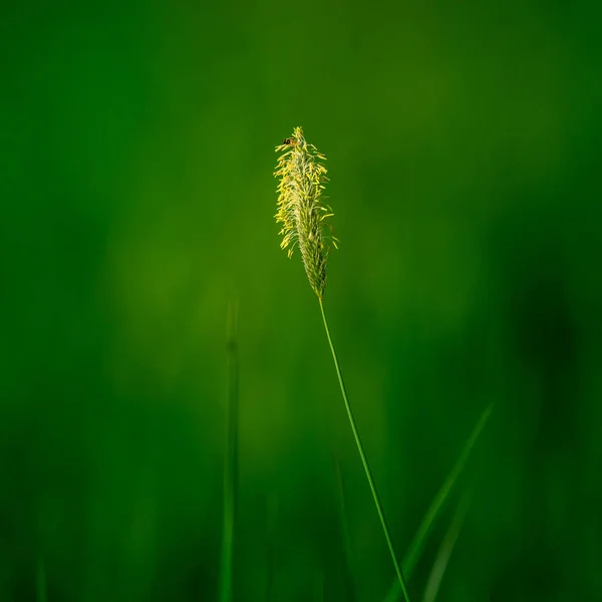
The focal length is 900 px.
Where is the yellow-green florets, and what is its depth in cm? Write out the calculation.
Position in the image: (304, 206)
Endpoints: (294, 129), (320, 298)
Apparent span = sqrt((320 - 294)**2 + (298 - 129)**2) = 171 px
Real span ~ 5.8 cm
Distance from the camera = focal length * real span / apparent span = 900 * 5.8 / 171 = 30.5 cm
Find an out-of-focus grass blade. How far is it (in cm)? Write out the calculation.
Position in the image: (445, 551)
Endpoints: (426, 601), (467, 494)
Apparent span = sqrt((467 - 426)**2 + (601 - 494)**2) = 115 px
Real span ~ 4.0 cm
Distance from the camera = focal length * real span / apparent span = 900 * 4.0 / 115 = 31.3 cm
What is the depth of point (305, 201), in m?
0.300
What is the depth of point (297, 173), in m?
0.305
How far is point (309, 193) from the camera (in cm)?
30.1
